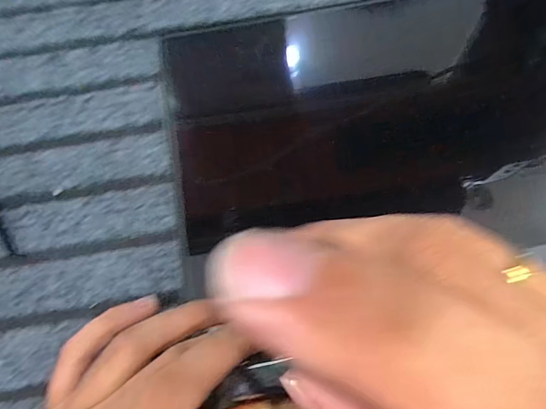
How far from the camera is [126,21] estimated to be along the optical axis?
0.280 m

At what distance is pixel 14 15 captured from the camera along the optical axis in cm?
28.8

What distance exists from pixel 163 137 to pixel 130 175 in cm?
3.0

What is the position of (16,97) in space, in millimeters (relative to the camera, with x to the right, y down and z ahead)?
(-160, -67, 268)

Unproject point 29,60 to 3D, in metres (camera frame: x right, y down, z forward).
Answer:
(-0.157, -0.094, 0.276)

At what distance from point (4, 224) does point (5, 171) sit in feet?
0.113

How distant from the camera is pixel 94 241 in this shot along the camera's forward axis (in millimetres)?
233

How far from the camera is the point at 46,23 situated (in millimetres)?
285

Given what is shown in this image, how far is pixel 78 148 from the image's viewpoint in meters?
0.252

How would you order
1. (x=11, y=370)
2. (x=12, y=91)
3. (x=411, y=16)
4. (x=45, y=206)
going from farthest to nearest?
(x=411, y=16), (x=12, y=91), (x=45, y=206), (x=11, y=370)

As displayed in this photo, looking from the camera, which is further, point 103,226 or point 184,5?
point 184,5

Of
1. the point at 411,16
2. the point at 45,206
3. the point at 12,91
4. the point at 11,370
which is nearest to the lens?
the point at 11,370

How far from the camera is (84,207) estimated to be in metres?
0.239

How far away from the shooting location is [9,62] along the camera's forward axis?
10.97 inches

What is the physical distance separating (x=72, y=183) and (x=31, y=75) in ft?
0.274

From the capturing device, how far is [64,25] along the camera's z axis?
0.933ft

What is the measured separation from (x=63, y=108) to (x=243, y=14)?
13.2 cm

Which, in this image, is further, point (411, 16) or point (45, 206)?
point (411, 16)

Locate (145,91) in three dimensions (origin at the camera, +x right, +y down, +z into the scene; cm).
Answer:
(-8.0, -7.2, 26.1)

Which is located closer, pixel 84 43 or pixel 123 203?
pixel 123 203

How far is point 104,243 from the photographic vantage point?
0.233 meters

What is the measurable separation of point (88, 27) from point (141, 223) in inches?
5.86

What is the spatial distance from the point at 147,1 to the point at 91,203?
0.149m
